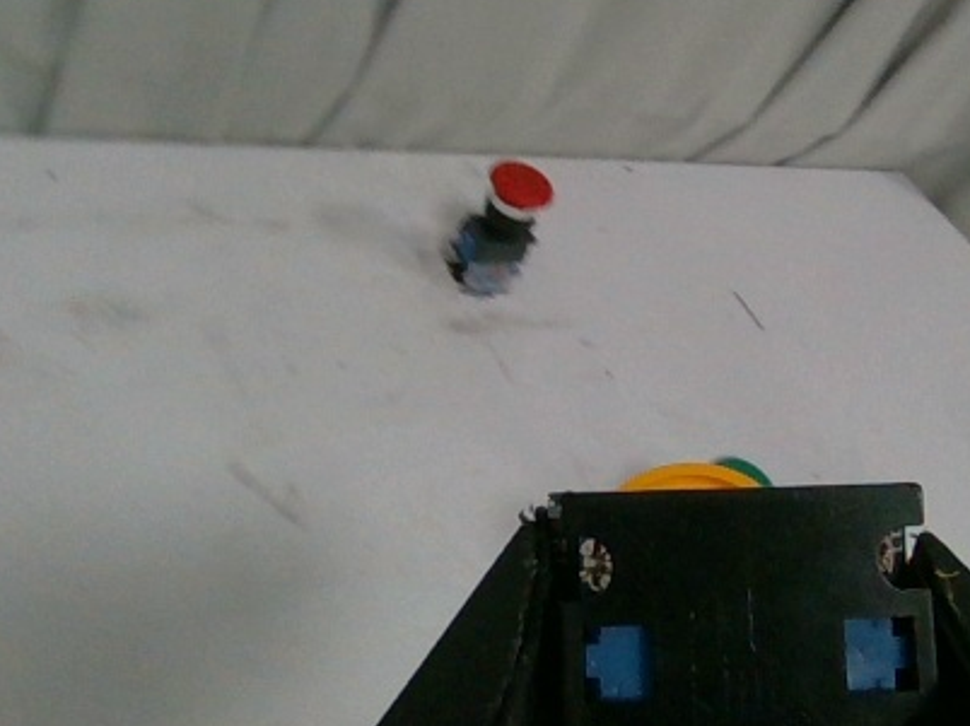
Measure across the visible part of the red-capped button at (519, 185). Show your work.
Real size ≈ 3.7 cm
Opposite edges: (491, 171), (551, 201)
Size in the image = √((551 − 491)² + (201 − 171)²) = 67 px
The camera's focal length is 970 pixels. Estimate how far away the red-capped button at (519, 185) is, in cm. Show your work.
Distance from the camera = focal length × real size / size in the image = 970 × 3.7 / 67 = 53.6 cm
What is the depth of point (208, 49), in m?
0.477
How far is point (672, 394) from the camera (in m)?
0.583
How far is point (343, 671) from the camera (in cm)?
37.2
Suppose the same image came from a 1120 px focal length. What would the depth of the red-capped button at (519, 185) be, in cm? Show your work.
Distance from the camera = focal length × real size / size in the image = 1120 × 3.7 / 67 = 61.9 cm
